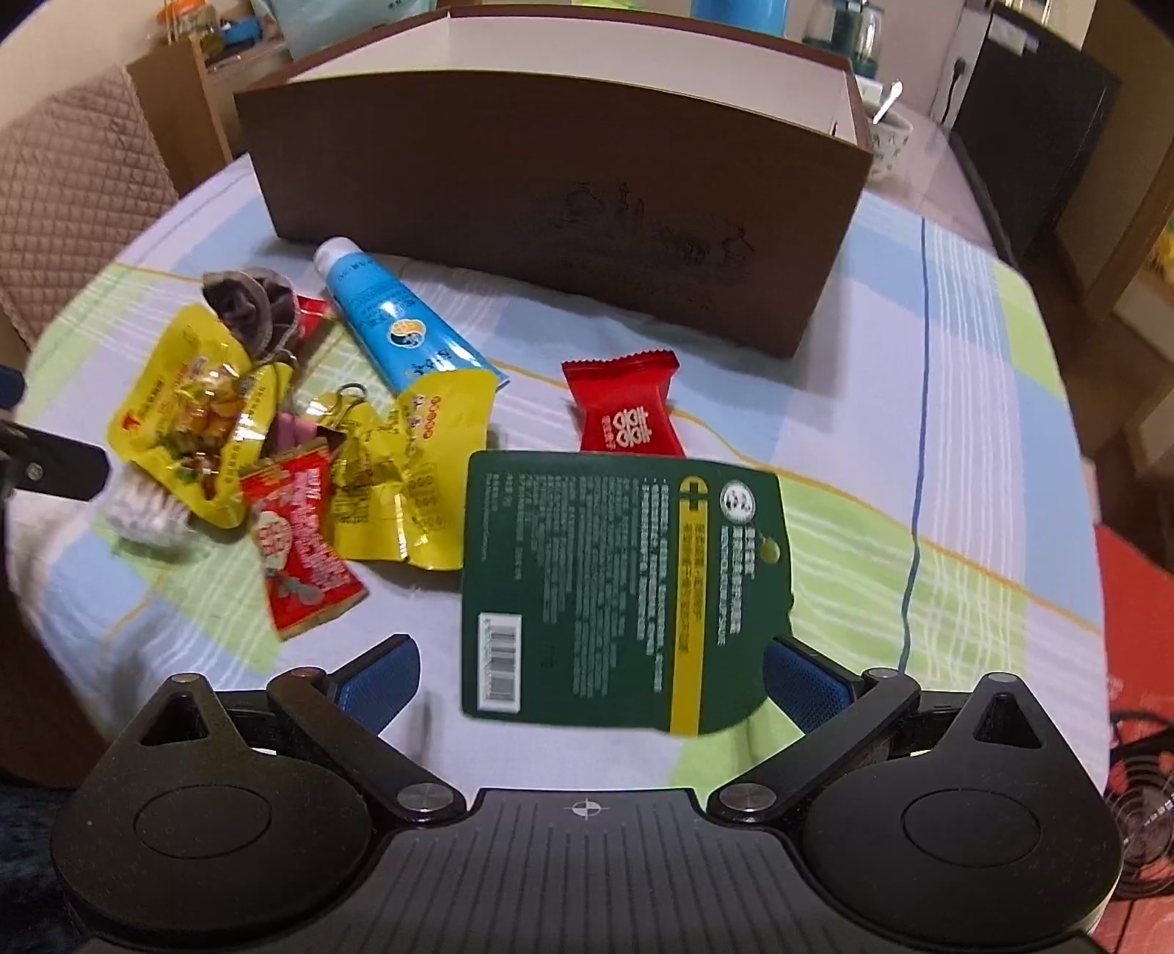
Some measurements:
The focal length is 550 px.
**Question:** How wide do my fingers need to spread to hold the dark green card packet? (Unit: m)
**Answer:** I'd estimate 0.112m.

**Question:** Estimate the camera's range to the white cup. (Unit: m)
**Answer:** I'd estimate 0.335m.

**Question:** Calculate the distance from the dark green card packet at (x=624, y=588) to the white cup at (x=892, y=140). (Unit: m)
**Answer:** Looks like 0.452m.

